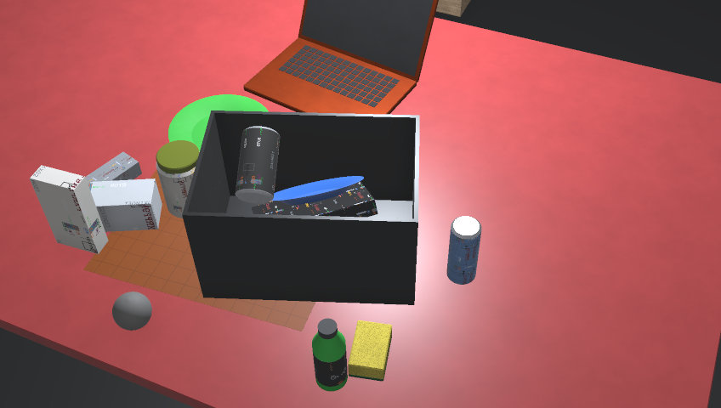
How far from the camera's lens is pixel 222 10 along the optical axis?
2.133 metres

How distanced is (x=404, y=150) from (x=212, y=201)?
1.200ft

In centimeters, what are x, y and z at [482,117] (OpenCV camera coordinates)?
(26.8, -18.9, 182.7)

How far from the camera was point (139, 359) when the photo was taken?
1414 mm

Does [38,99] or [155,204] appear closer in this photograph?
[155,204]

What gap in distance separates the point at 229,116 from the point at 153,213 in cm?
24.7

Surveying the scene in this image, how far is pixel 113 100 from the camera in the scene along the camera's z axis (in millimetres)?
1892

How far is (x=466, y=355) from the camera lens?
140.8 centimetres

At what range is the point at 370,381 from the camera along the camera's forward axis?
1.377 meters

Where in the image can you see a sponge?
(370, 350)

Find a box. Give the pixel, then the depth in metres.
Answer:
(127,204), 1.565 metres

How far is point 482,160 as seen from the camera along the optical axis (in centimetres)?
173.4

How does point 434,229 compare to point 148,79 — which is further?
point 148,79

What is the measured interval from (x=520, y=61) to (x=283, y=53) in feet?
1.842

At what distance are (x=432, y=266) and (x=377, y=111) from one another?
1.440ft

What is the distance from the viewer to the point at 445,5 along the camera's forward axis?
3.503m

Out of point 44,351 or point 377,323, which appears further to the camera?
point 44,351

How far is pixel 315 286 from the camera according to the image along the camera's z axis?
4.788 ft

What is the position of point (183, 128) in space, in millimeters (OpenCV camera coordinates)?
(-384, -163, 1804)
